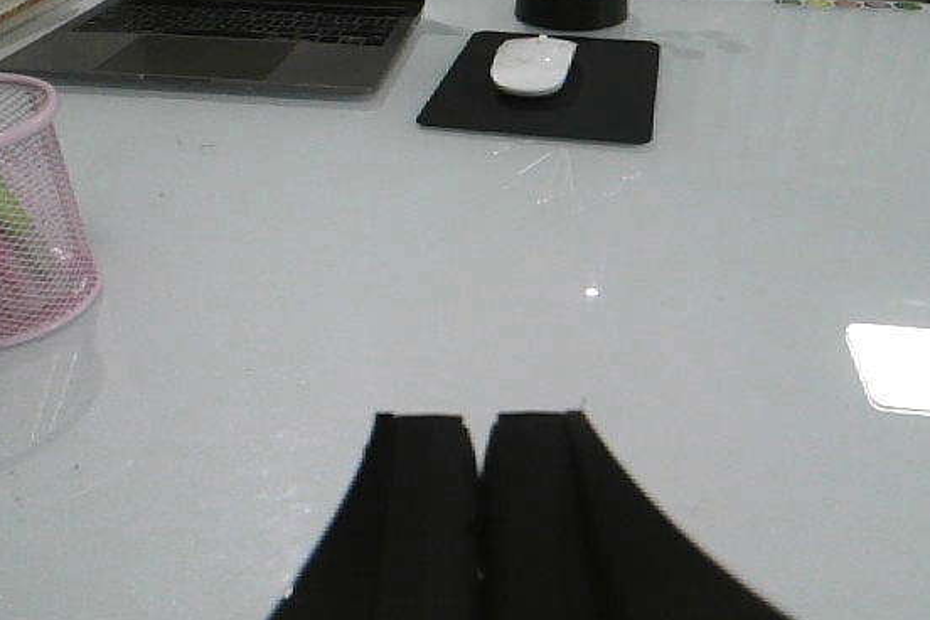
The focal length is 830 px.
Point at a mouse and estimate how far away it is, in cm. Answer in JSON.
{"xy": [529, 68], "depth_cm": 61.5}
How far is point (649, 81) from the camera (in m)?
0.644
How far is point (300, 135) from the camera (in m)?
0.568
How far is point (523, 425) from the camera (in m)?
0.111
